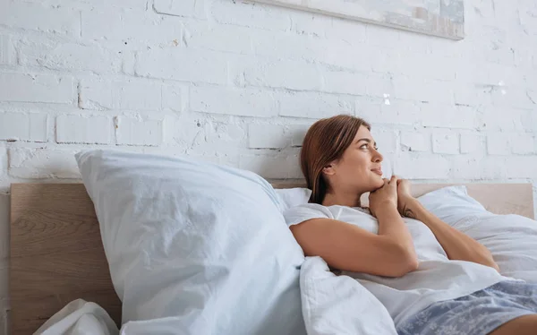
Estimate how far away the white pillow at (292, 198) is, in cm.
128.2
